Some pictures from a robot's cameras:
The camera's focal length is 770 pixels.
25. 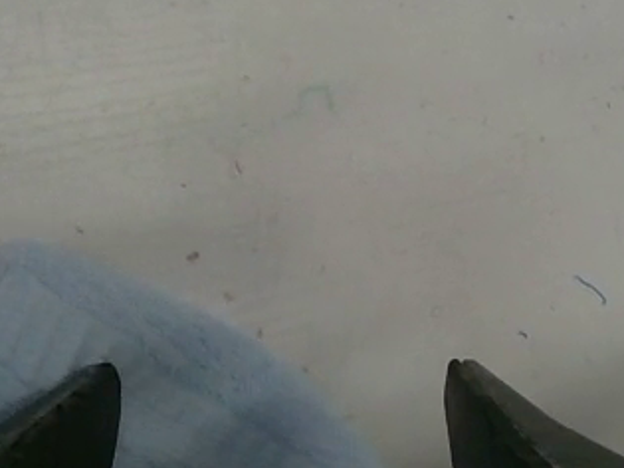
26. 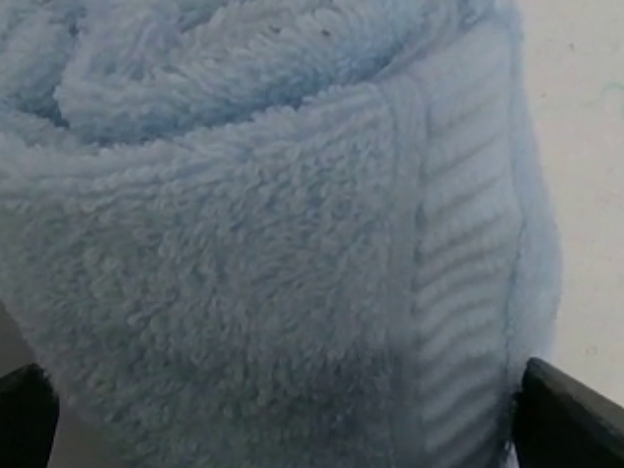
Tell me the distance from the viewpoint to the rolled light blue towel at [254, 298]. 10.0 centimetres
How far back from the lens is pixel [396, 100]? 9.6 centimetres
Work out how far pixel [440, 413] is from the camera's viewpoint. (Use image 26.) 11.7 centimetres
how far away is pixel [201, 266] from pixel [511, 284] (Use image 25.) 12.8 centimetres
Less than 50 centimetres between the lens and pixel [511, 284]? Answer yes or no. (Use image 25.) yes
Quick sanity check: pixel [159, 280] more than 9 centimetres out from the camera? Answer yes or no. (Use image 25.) yes
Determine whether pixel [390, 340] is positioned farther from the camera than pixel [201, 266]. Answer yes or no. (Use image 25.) yes
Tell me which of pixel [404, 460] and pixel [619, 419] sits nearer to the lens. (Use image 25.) pixel [404, 460]
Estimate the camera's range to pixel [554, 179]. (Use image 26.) 20.9 centimetres
